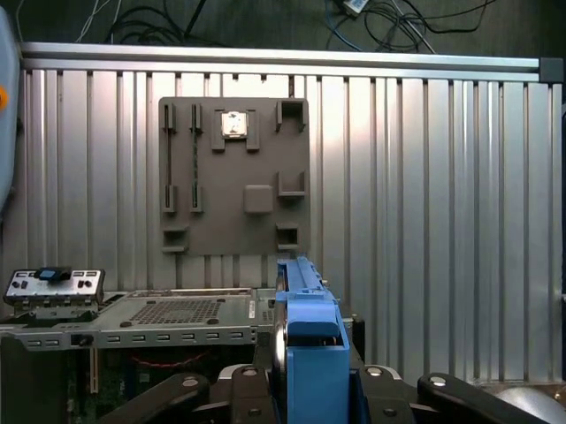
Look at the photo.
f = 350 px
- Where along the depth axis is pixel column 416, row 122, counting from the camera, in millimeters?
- 515 mm.
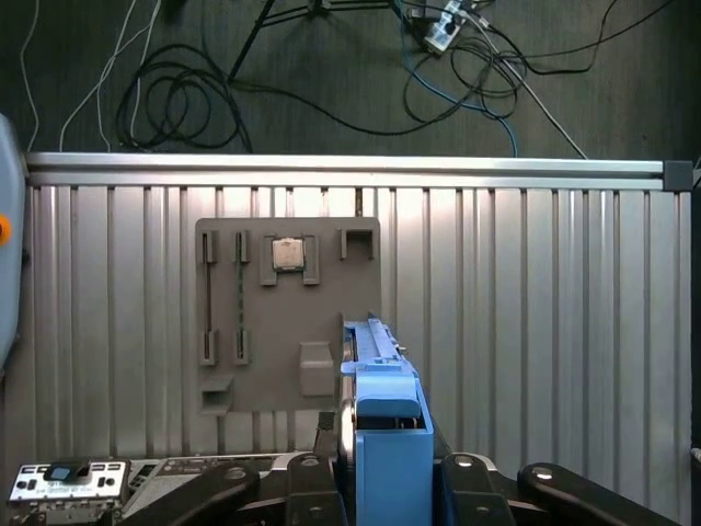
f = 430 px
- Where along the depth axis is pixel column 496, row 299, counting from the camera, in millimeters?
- 519 mm.
